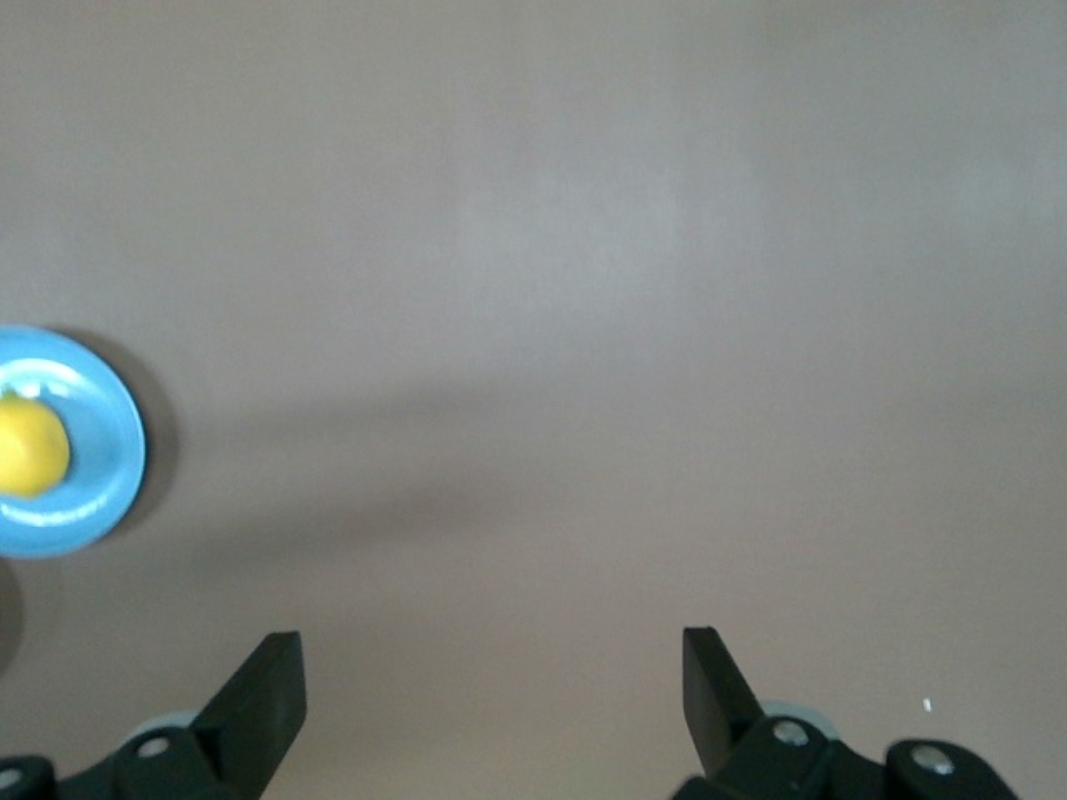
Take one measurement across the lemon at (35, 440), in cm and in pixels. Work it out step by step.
Physical size ≈ 8.0 cm
Edge pixels: (35, 400), (35, 497)
Size in the image = 497 - 400 = 97 px
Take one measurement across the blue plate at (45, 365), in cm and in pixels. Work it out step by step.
Physical size ≈ 18.2 cm
Edge pixels: (73, 342), (73, 550)
Size in the image = 550 - 342 = 208 px
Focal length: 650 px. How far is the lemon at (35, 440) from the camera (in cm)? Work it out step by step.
Distance from the camera = focal length * physical size / size in the image = 650 * 8.0 / 97 = 53.6 cm
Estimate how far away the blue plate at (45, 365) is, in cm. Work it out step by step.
Distance from the camera = focal length * physical size / size in the image = 650 * 18.2 / 208 = 56.9 cm
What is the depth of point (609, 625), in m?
0.64
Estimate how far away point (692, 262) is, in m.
0.59
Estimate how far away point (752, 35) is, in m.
0.57
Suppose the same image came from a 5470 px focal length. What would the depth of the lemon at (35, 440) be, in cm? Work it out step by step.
Distance from the camera = focal length * physical size / size in the image = 5470 * 8.0 / 97 = 451.1 cm
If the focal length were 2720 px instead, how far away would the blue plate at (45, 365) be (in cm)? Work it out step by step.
Distance from the camera = focal length * physical size / size in the image = 2720 * 18.2 / 208 = 238.0 cm
